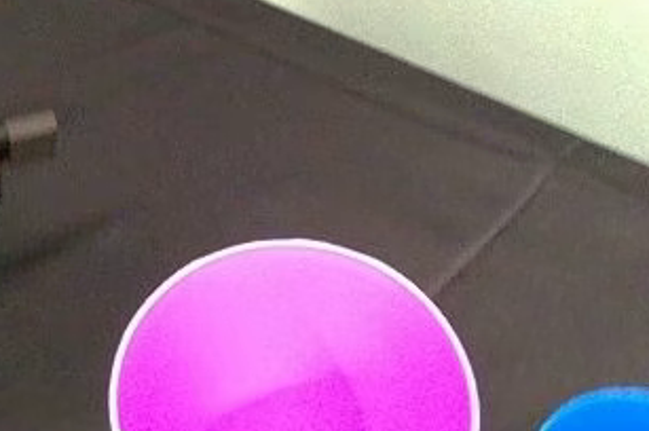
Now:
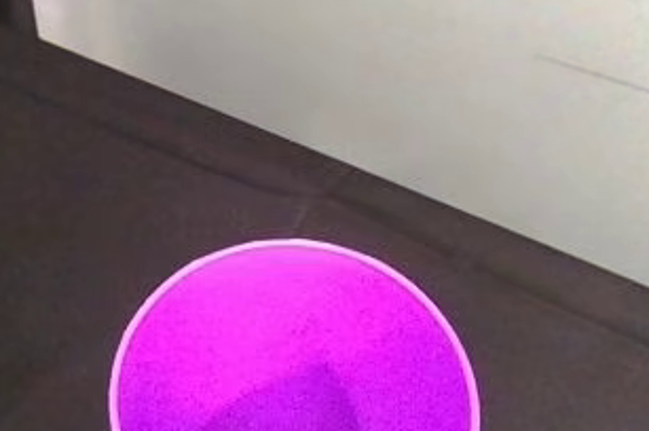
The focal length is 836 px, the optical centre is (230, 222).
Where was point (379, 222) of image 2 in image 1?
[620, 192]
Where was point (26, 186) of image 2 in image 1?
[256, 128]
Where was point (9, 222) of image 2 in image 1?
[243, 159]
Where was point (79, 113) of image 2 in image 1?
[302, 66]
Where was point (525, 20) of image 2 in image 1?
out of view
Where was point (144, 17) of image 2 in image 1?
out of view
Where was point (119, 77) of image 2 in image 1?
[338, 36]
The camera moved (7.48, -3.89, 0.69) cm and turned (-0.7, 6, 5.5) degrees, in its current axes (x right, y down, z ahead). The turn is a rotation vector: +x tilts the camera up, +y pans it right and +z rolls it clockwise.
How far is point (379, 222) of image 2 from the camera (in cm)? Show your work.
In image 1: (620, 192)
Lens distortion: small
Corrected for the turn = (620, 192) rotated by (0.7, -6, -5.5) degrees = (514, 152)
Parallax in x = 514 - 379 = 135 px
Pixels from centre = 514 - 230 = 284 px
Depth = (focal length × move right - pixels from centre × move ahead) / parallax = (836 × 7.48 - 284 × 0.69) / 135 = (6253.28 - 195.96) / 135 = 6057.32 / 135 = 44.9 cm
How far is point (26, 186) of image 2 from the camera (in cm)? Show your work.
In image 1: (256, 128)
Lens distortion: small
Corrected for the turn = (256, 128) rotated by (0.7, -6, -5.5) degrees = (159, 120)
Parallax in x = 159 - 26 = 133 px
Pixels from centre = 159 - 230 = -71 px
Depth = (focal length × move right - pixels from centre × move ahead) / parallax = (836 × 7.48 - (-71) × 0.69) / 133 = (6253.28 - (-48.99)) / 133 = 6302.27 / 133 = 47.4 cm
